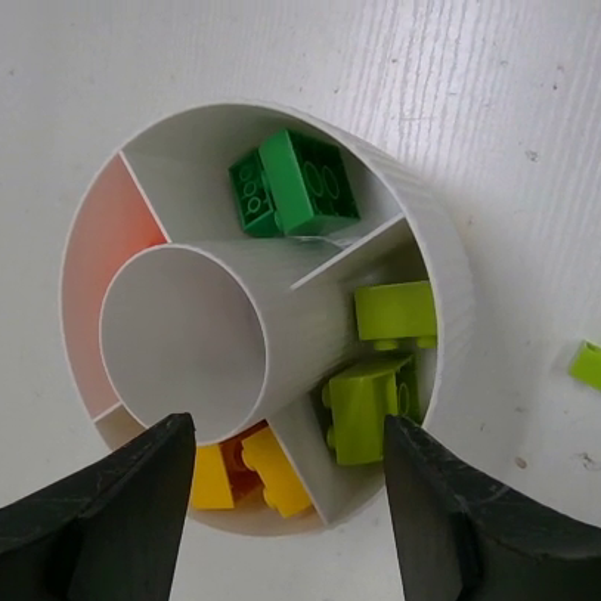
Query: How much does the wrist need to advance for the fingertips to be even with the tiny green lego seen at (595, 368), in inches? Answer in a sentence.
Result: Looking down the gripper's axis, the fingertips are behind the tiny green lego seen at (595, 368) by 2.2 inches.
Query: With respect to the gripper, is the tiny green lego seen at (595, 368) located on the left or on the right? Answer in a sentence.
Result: To center on the tiny green lego seen at (595, 368), the arm must translate right.
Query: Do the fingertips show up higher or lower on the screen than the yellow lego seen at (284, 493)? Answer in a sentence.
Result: In the picture, the fingertips appear higher than the yellow lego seen at (284, 493).
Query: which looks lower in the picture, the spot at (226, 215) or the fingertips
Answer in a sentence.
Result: The fingertips are lower in the picture.
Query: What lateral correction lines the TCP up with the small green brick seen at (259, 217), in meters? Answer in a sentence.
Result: The left/right gap between the gripper fingers and the small green brick seen at (259, 217) measures 0.013 meters to the left.
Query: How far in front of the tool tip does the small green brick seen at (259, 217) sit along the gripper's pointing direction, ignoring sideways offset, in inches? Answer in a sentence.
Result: Along where the gripper points, the separation between its tips and the small green brick seen at (259, 217) is 4.2 inches.
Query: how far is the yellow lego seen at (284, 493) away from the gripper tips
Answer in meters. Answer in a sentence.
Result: Measured from the fingertips, the yellow lego seen at (284, 493) is 0.061 meters away.
